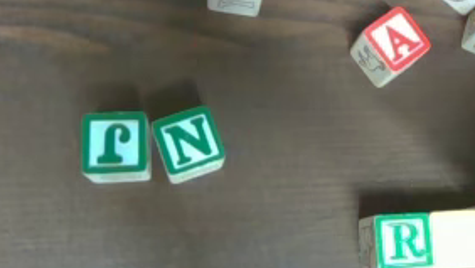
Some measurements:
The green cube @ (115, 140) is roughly 3.2 cm across.
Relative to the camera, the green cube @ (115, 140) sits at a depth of 26.2 cm.
